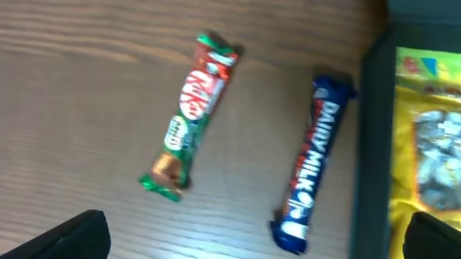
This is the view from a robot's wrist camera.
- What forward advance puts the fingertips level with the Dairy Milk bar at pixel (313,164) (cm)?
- Approx. 14 cm.
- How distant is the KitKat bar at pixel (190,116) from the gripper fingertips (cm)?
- I estimate 18 cm.
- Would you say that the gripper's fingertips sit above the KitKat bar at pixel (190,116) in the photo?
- No.
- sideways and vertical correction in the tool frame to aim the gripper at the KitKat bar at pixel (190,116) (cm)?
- To center the KitKat bar at pixel (190,116) on the tool axis, the gripper moves 5 cm to the left and 5 cm down.
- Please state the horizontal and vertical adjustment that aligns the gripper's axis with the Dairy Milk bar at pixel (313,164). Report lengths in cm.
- You'd move 5 cm to the right and 7 cm down.
